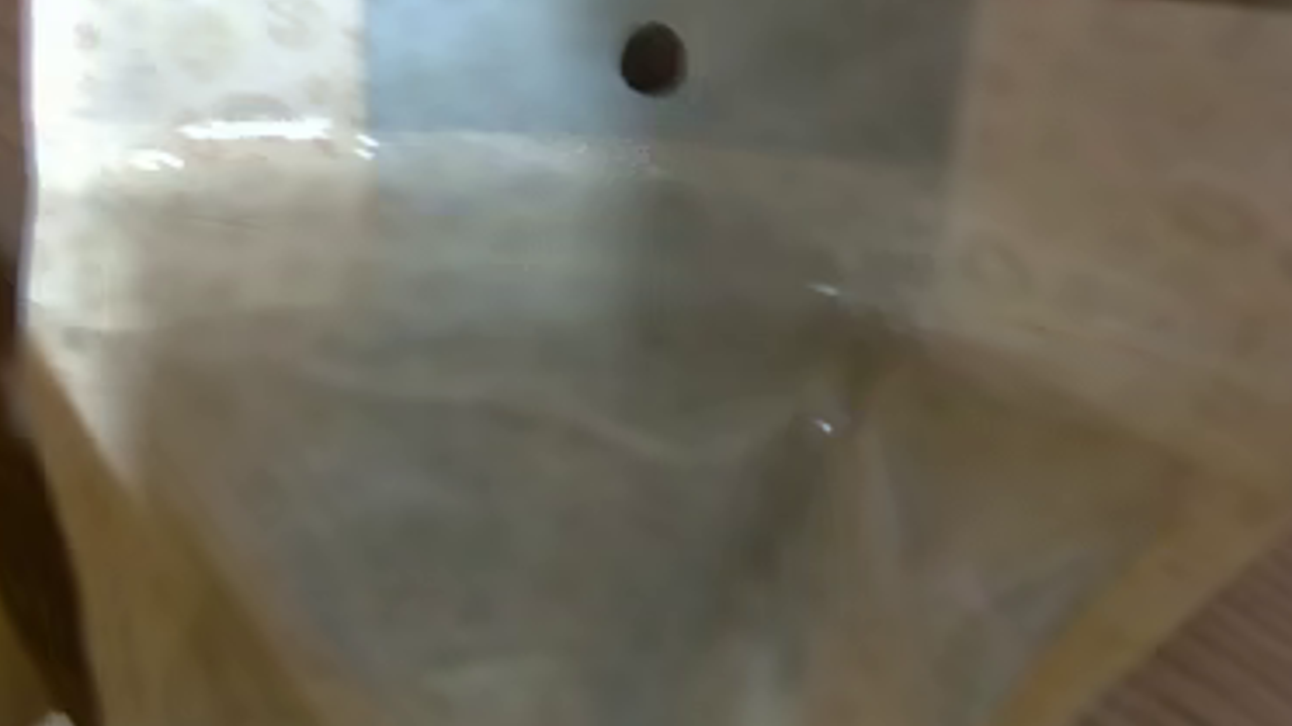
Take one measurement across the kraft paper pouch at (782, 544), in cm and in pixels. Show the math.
True size ≈ 17.6 cm
Endpoints: (70, 539), (1261, 548)
Size in pixels = √((1261 - 70)² + (548 - 539)²) = 1191 px
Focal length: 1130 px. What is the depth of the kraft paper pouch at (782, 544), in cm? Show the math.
Distance from the camera = focal length × true size / size in pixels = 1130 × 17.6 / 1191 = 16.7 cm
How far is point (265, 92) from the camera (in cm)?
15.3
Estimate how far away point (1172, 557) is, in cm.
16.9
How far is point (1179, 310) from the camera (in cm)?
16.6
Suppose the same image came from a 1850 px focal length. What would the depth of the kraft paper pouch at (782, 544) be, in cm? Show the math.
Distance from the camera = focal length × true size / size in pixels = 1850 × 17.6 / 1191 = 27.3 cm
